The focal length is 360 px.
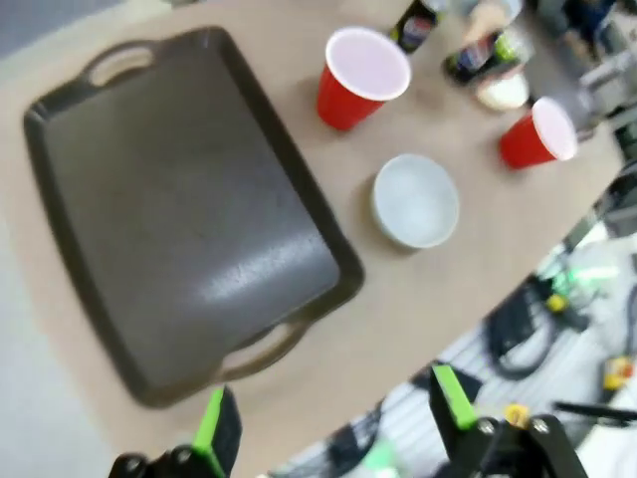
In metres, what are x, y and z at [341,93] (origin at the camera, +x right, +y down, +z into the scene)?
(0.024, -0.157, 0.352)

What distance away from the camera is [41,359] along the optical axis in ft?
0.97

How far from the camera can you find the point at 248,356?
361 millimetres

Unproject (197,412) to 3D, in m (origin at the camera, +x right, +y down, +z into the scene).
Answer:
(-0.127, 0.178, 0.339)

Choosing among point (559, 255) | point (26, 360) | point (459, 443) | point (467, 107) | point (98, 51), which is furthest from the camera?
point (559, 255)

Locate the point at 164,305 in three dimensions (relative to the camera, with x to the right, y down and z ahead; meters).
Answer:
(-0.158, 0.062, 0.346)

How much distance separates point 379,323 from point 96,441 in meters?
0.36

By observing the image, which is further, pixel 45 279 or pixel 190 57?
pixel 190 57

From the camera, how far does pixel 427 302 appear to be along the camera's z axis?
0.43 metres

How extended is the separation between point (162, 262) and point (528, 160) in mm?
521

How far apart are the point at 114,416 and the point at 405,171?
0.45 meters

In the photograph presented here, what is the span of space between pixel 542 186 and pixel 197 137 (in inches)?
21.78

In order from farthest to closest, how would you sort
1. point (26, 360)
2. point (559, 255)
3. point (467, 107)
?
1. point (559, 255)
2. point (467, 107)
3. point (26, 360)

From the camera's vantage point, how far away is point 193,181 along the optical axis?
14.68 inches

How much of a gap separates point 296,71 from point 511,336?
60.9 cm

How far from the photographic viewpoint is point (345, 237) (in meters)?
0.39

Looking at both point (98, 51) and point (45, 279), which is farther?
point (98, 51)

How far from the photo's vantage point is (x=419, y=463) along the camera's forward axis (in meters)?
0.54

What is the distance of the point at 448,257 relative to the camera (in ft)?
1.49

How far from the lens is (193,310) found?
35.4cm

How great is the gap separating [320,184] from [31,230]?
13.47 inches

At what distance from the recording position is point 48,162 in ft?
1.06

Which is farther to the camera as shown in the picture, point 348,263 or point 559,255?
point 559,255
